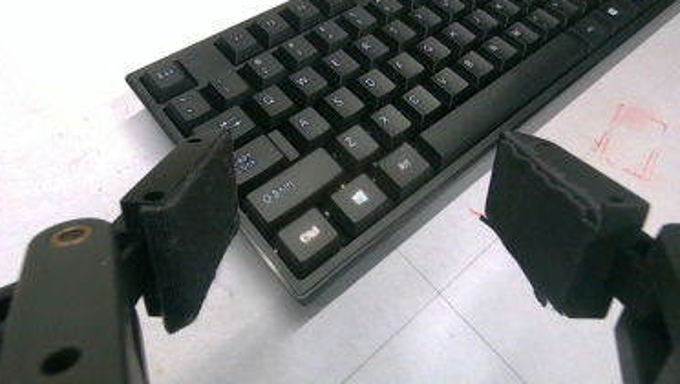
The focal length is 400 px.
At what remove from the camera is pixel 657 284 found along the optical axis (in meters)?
0.064

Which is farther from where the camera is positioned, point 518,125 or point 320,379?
point 518,125

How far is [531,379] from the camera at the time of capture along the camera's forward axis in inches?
5.33

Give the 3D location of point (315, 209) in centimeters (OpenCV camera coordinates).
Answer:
(-0.9, 0.6, 14.5)

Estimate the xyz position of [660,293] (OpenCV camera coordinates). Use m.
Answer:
(0.050, 0.016, 0.062)

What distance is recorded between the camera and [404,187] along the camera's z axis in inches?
5.98

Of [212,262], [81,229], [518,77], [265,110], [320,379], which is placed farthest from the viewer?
[518,77]

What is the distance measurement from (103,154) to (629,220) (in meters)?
0.188

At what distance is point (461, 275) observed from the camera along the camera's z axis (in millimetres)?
154

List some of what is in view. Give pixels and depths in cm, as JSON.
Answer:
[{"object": "keyboard", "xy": [388, 75], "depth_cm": 18.5}]

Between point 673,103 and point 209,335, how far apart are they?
253 mm

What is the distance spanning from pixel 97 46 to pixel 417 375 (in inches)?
8.56

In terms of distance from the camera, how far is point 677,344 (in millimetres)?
56

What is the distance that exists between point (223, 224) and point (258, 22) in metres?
0.127

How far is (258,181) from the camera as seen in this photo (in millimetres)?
151

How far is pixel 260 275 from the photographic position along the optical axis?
0.149 metres

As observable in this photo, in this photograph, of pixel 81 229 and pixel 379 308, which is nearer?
pixel 81 229

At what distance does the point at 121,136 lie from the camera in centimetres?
17.8
